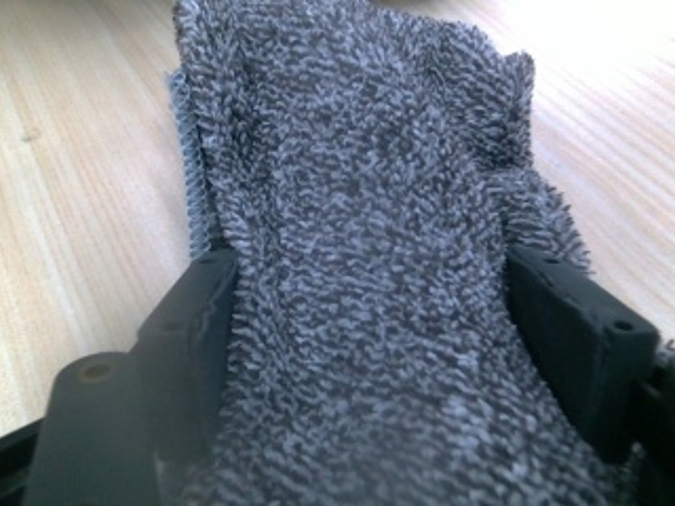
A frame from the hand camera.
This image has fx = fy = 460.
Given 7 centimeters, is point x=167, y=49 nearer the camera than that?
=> no
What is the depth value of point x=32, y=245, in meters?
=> 0.120
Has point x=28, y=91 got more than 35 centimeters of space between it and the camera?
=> no
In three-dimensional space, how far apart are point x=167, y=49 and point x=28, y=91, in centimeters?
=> 4.8
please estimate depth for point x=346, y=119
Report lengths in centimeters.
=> 10.5
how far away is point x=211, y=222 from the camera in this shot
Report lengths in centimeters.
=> 9.6
